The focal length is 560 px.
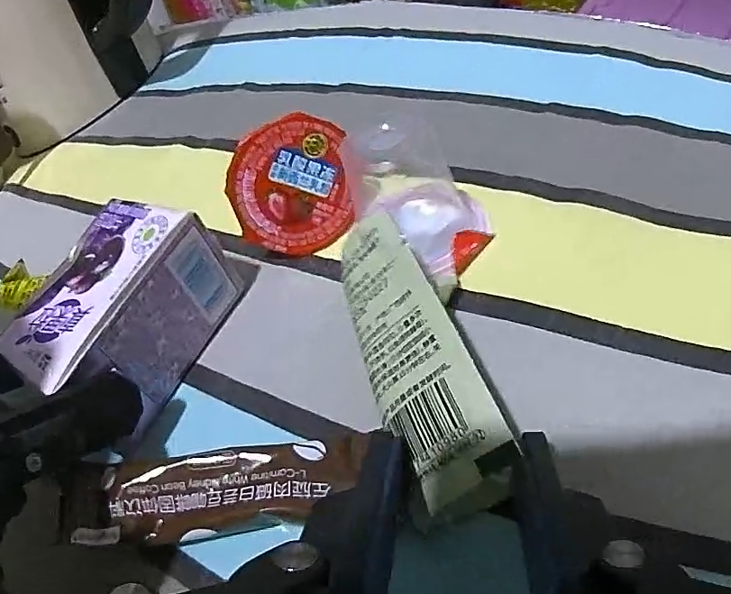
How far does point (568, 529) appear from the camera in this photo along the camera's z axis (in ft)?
0.26

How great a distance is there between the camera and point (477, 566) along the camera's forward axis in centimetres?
11.2

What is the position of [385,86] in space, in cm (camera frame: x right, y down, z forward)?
(0.7, -10.0, 25.0)

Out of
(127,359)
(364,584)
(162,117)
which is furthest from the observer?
(162,117)

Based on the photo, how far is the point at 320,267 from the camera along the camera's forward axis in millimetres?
185

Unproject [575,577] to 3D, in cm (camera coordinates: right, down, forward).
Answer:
(2.9, 4.1, 6.8)

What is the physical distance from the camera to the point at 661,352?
0.428ft

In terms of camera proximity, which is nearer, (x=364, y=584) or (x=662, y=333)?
(x=364, y=584)

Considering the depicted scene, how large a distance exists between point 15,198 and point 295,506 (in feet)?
0.98

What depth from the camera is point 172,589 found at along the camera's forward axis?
12.6 cm

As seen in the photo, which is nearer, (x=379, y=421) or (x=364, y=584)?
(x=364, y=584)

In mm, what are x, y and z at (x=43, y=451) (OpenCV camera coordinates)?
(-81, 36, 116)

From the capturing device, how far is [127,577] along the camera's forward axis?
0.431 ft

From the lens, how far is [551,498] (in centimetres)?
8.8

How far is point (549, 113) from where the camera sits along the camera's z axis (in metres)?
0.21

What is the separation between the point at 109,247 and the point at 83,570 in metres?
0.10

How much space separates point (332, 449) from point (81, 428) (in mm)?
66

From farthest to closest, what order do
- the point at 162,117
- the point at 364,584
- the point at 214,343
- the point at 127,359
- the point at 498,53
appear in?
the point at 162,117 → the point at 498,53 → the point at 214,343 → the point at 127,359 → the point at 364,584

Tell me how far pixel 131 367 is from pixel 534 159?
0.15m

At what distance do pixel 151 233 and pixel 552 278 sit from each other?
0.399 ft

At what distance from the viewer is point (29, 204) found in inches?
11.43

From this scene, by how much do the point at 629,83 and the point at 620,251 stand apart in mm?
102
